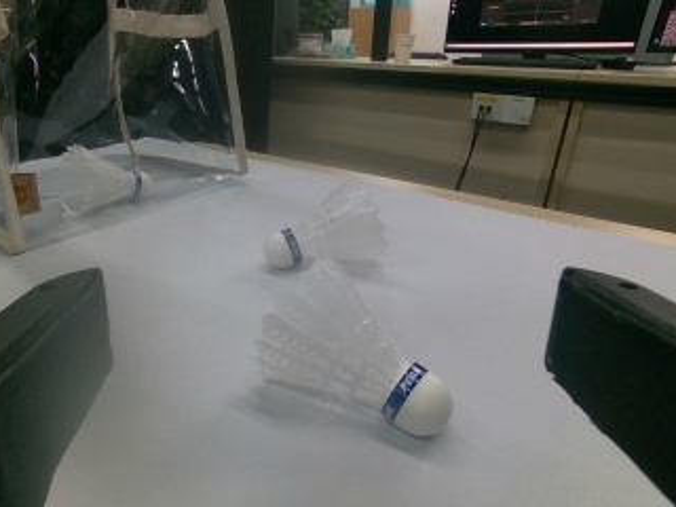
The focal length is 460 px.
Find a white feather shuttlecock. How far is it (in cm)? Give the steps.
Pixel: (96, 184)
Opposite edges: (89, 211), (109, 162)
Span in pixels = √((109 - 89)² + (211 - 162)²) = 53 px
True span ≈ 4.7 cm
Depth = focal length · true span / span in pixels = 460 · 4.7 / 53 = 40.8 cm
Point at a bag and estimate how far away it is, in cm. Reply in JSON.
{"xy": [83, 127], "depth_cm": 38.1}
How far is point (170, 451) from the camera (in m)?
0.179
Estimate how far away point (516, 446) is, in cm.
18.3
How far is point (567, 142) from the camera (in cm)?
113.8
